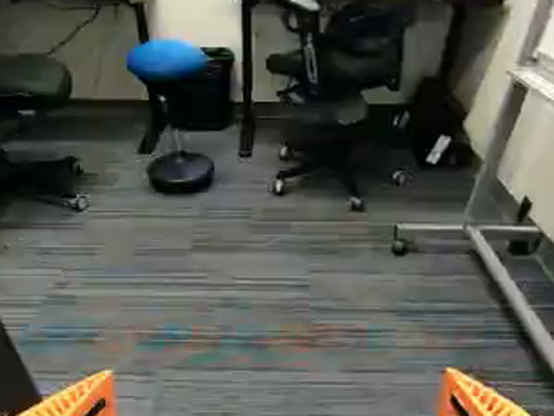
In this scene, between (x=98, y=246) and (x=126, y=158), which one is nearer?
(x=98, y=246)

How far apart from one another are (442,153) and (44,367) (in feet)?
6.86

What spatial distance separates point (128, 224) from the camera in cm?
186.1

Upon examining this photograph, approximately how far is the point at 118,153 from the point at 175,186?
61.1 centimetres

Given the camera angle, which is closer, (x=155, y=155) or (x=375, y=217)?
(x=375, y=217)

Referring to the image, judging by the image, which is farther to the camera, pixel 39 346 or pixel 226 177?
pixel 226 177

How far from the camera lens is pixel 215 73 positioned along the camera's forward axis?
8.690 ft

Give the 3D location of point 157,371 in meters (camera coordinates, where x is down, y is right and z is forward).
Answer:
(0.473, -0.350, 1.197)

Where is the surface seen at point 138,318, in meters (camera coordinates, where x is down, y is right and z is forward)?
(0.362, -0.454, 1.378)

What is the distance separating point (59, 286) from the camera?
1.51 meters

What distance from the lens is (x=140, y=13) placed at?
241.8 centimetres

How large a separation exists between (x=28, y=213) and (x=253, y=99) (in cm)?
156.1

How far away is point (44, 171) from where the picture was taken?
84.06 inches

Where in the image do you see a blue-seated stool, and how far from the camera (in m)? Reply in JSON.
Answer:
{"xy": [166, 62], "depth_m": 1.798}

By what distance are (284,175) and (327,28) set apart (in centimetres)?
64.2

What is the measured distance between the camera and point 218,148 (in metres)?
2.59

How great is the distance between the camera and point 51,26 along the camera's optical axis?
8.904ft

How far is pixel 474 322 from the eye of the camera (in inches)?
54.78
